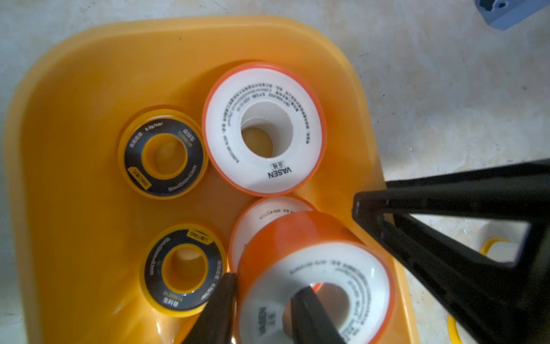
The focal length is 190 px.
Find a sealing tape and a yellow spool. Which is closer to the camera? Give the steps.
Sealing tape: pixel (258, 97), depth: about 10.9 cm
Yellow spool: pixel (163, 156), depth: about 14.0 cm
Compare the depths: 10.9 < 14.0
Answer: sealing tape
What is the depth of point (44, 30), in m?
0.141
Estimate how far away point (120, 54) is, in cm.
9.3
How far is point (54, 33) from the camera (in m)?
0.142
